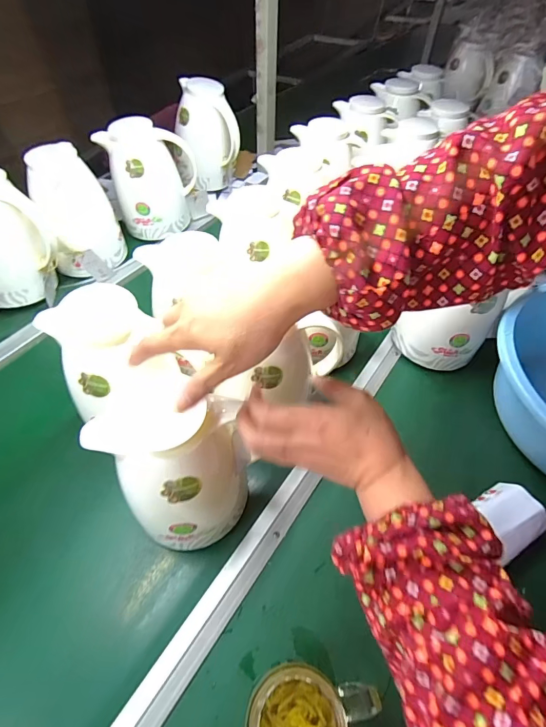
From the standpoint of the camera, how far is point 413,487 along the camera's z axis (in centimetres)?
30.3

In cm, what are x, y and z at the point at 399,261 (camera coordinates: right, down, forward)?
(8.2, -6.6, 25.0)

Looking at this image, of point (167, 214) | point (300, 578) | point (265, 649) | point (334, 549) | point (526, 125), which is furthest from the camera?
point (167, 214)

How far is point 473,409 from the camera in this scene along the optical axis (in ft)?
2.04

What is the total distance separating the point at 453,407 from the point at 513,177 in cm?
46.2

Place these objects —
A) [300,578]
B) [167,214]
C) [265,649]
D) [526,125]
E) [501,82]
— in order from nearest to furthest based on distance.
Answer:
1. [526,125]
2. [265,649]
3. [300,578]
4. [167,214]
5. [501,82]

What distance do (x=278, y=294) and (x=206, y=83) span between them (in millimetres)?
902

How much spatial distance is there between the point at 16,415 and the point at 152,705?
422mm

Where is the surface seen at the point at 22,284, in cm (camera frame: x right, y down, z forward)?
(-45.8, -14.5, 70.7)

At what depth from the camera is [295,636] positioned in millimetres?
423

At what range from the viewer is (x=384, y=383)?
639 millimetres

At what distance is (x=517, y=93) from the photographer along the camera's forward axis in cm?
130.8

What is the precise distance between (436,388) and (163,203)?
672 millimetres

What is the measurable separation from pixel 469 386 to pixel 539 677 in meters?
0.49

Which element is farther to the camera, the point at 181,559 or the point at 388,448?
the point at 181,559

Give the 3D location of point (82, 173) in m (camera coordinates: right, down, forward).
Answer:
(-0.354, -0.354, 0.718)

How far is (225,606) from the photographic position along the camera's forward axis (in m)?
0.45

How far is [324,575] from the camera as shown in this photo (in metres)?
0.47

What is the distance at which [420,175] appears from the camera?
25.7 cm

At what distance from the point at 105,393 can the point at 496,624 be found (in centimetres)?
41.7

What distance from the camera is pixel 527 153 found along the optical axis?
22.1 cm

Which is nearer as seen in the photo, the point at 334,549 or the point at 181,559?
the point at 334,549
